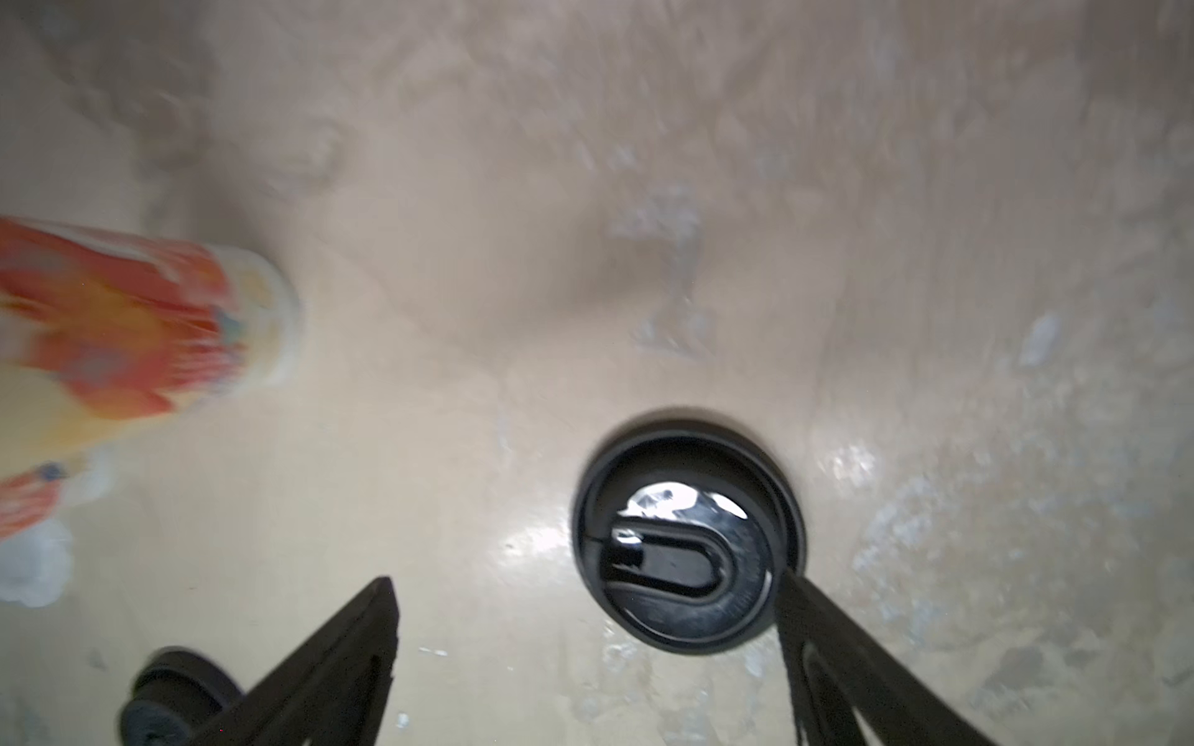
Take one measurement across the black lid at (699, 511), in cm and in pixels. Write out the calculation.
True span ≈ 8.3 cm
Edges: (627, 629), (745, 438)
Apparent span = sqrt((745 - 627)^2 + (629 - 438)^2) = 225 px
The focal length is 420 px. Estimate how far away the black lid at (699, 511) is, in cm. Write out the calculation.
Depth = focal length * true span / apparent span = 420 * 8.3 / 225 = 15.5 cm
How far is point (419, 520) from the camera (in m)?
0.198
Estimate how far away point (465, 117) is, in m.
0.160
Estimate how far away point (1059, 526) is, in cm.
14.2
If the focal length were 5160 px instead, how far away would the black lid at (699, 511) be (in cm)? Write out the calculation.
Depth = focal length * true span / apparent span = 5160 * 8.3 / 225 = 190.3 cm
